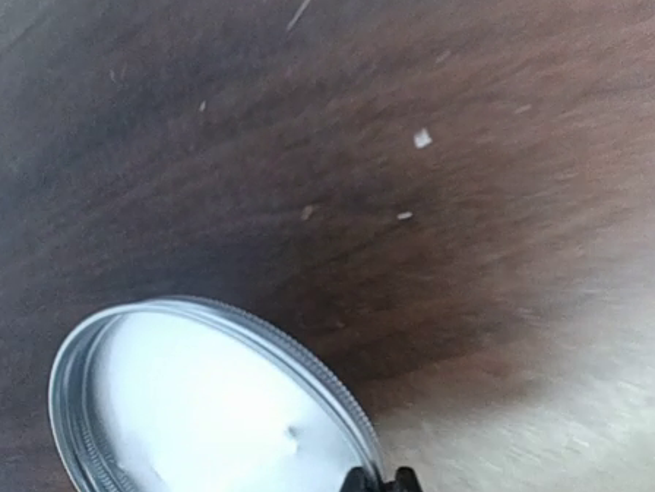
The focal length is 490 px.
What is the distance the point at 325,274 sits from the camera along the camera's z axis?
0.144m

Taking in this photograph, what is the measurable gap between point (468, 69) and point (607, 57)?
0.040 m

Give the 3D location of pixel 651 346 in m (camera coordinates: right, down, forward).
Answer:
(0.090, 0.029, 0.115)

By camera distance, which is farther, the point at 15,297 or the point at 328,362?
the point at 15,297

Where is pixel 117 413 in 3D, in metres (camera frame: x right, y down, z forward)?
(-0.055, 0.043, 0.115)

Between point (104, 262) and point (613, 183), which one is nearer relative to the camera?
point (613, 183)

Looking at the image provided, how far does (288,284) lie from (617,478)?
0.119 meters

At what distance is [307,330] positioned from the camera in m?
0.148

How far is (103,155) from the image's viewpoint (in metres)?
0.168

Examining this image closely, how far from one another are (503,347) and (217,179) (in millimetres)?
100

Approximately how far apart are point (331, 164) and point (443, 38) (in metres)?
0.048

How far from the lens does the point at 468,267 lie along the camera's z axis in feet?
0.428

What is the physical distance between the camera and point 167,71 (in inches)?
6.15

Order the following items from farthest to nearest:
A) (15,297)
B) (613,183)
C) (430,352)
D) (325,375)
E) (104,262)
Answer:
(15,297) → (104,262) → (430,352) → (613,183) → (325,375)

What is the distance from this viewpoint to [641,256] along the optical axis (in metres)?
0.114

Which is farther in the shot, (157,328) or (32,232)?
(32,232)

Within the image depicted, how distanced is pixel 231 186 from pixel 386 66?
0.060 m

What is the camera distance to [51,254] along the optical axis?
7.18 inches

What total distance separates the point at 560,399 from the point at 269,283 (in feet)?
0.306

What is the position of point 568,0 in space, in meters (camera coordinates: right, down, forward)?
(0.066, -0.068, 0.114)

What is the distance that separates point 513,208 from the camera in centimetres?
12.5

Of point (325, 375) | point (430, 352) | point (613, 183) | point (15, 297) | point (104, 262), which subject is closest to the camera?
point (325, 375)

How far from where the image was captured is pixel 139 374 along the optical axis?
10.9cm
